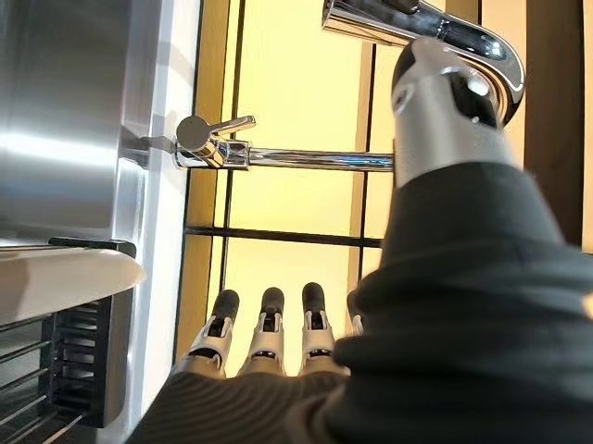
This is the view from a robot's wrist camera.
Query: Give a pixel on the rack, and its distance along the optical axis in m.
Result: <83, 370>, 0.31 metres
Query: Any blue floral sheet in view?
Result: No.
